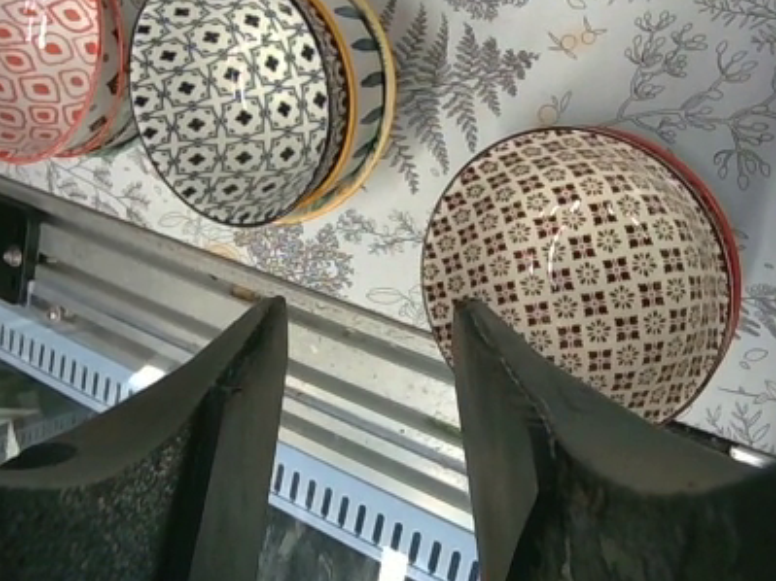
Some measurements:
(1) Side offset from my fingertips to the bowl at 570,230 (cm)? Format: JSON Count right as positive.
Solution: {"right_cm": 6.8}
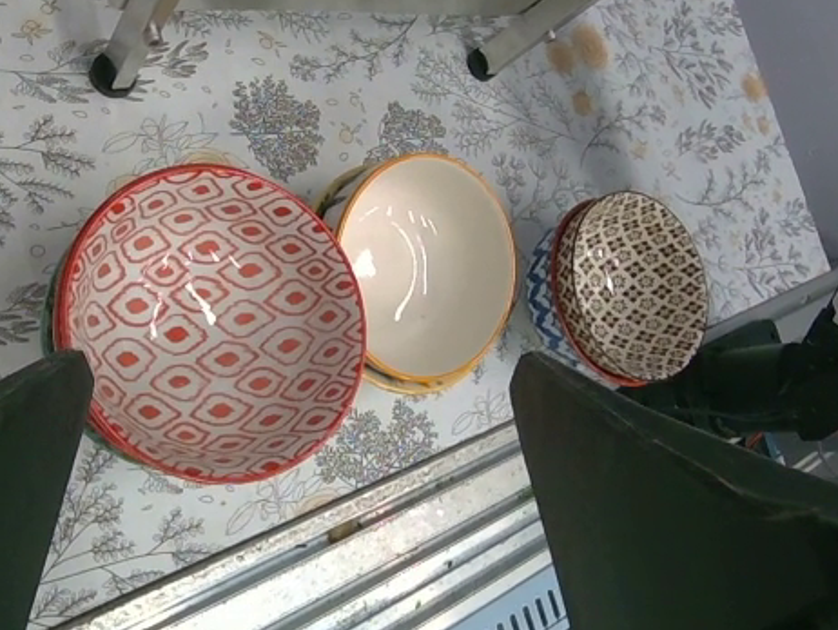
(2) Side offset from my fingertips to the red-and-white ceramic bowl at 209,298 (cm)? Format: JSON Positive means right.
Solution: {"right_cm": -4.2}
